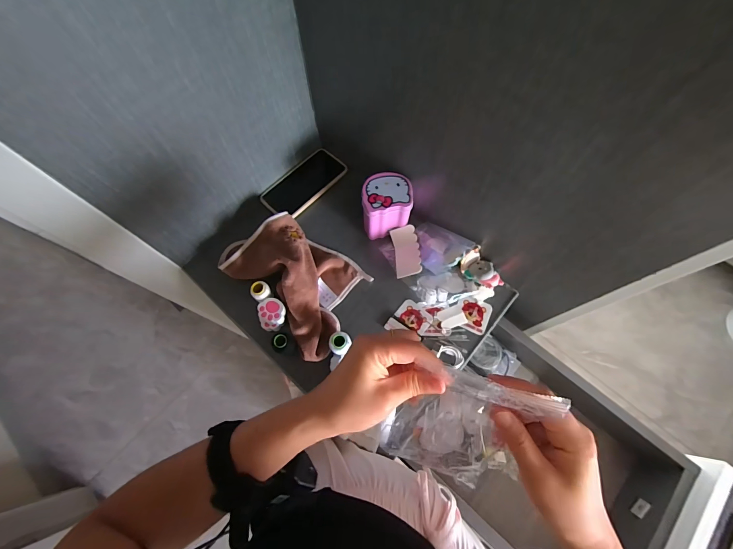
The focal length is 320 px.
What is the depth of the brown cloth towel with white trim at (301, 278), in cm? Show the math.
Opposite edges: (228, 246), (328, 354)
Actual span ≈ 25.0 cm
Apparent span = √((328 − 228)² + (354 − 246)²) = 147 px
Distance = focal length × actual span ÷ apparent span = 320 × 25.0 ÷ 147 = 54.4 cm
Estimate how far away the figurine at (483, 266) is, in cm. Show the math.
Opposite edges: (465, 253), (492, 288)
Actual span ≈ 7.4 cm
Apparent span = √((492 − 465)² + (288 − 253)²) = 44 px
Distance = focal length × actual span ÷ apparent span = 320 × 7.4 ÷ 44 = 53.8 cm
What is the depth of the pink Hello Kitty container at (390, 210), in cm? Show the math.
Opposite edges: (383, 172), (383, 237)
Actual span ≈ 11.3 cm
Apparent span = 237 − 172 = 65 px
Distance = focal length × actual span ÷ apparent span = 320 × 11.3 ÷ 65 = 55.6 cm
